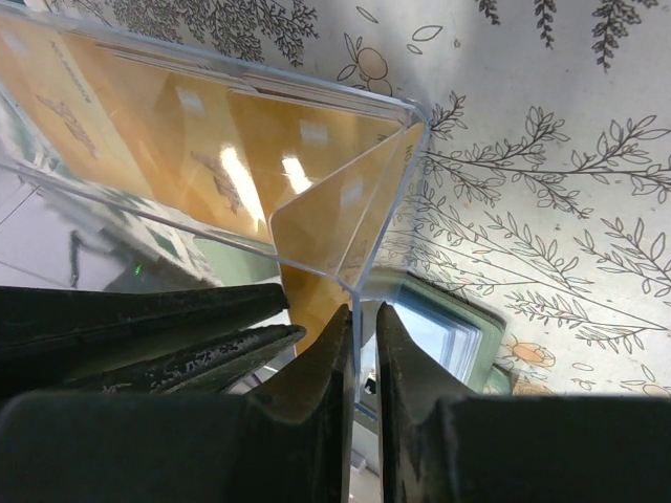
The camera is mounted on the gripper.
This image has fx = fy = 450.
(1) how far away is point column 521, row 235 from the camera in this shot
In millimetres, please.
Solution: About 141 mm
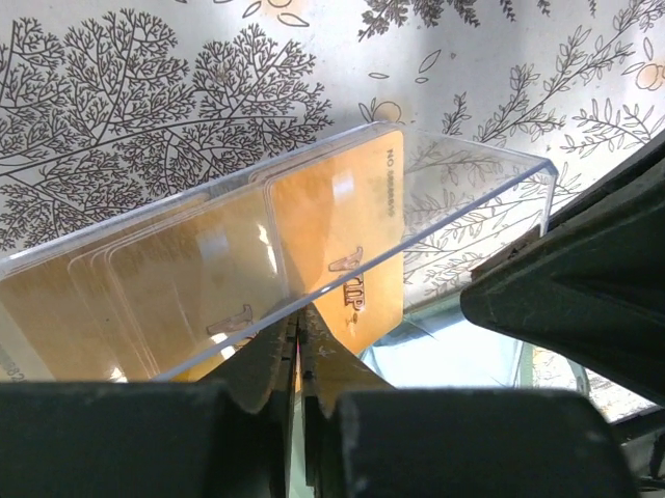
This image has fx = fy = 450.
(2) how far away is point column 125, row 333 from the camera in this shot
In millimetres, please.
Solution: About 116 mm
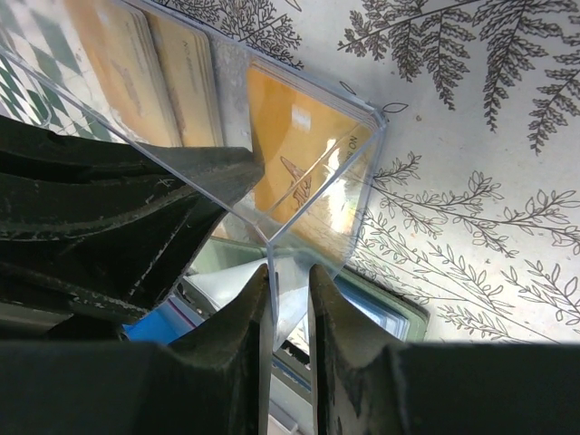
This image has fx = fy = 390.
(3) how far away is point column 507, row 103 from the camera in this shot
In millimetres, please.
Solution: About 101 mm
